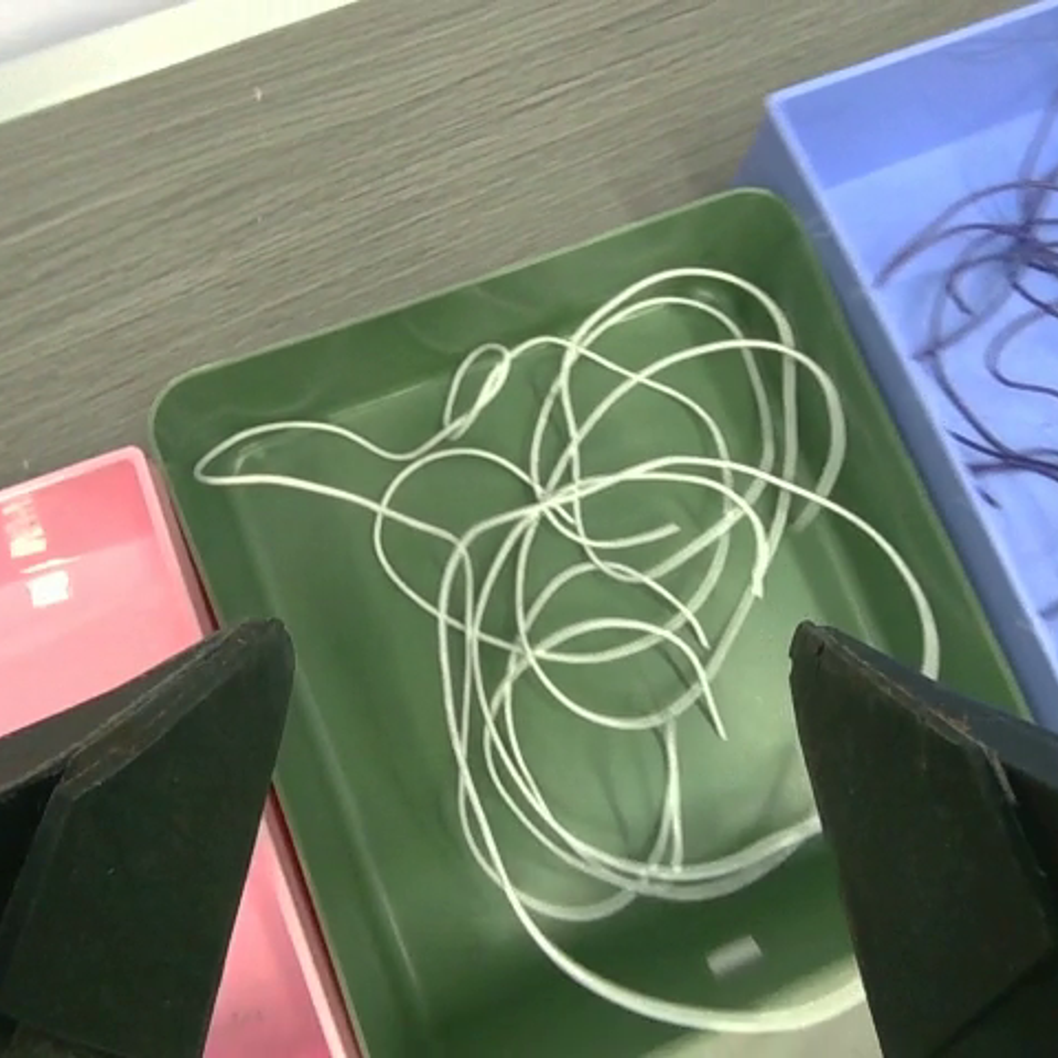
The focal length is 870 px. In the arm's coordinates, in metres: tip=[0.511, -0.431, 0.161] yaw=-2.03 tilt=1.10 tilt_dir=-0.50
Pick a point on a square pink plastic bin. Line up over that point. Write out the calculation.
Square pink plastic bin: at (7, 607)
Where the gripper would land: (514, 678)
Gap right in the picture ≈ -0.153 m
Gap up in the picture ≈ 0.020 m
Picture right, in the arm's axes = (cos(yaw), sin(yaw)) = (cos(-2.03), sin(-2.03)) = (-0.443, -0.896)
Picture up, in the arm's axes = (-sin(yaw), cos(yaw)) = (0.896, -0.443)
Move = gap right × picture right + gap up × picture up = -0.153 × (-0.443, -0.896) + 0.020 × (0.896, -0.443) = (0.086, 0.128) m
Goal = tip + move = (0.511, -0.431) + (0.086, 0.128) = (0.597, -0.303) m
Length of the move = √(0.086² + 0.128²) = 0.154 m
Lined up to begin with (within 0.02 m)? 0.154 ≥ 0.02, so no
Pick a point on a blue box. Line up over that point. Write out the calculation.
Blue box: at (873, 144)
Where the gripper would land: (514, 678)
Gap right in the picture ≈ 0.114 m
Gap up in the picture ≈ 0.171 m
Picture right, in the arm's axes = (cos(yaw), sin(yaw)) = (cos(-2.03), sin(-2.03)) = (-0.443, -0.896)
Picture up, in the arm's axes = (-sin(yaw), cos(yaw)) = (0.896, -0.443)
Move = gap right × picture right + gap up × picture up = 0.114 × (-0.443, -0.896) + 0.171 × (0.896, -0.443) = (0.103, -0.178) m
Goal = tip + move = (0.511, -0.431) + (0.103, -0.178) = (0.614, -0.609) m
Length of the move = √(0.103² + (-0.178)²) = 0.206 m
Lined up to begin with (within 0.02 m)? 0.206 ≥ 0.02, so no
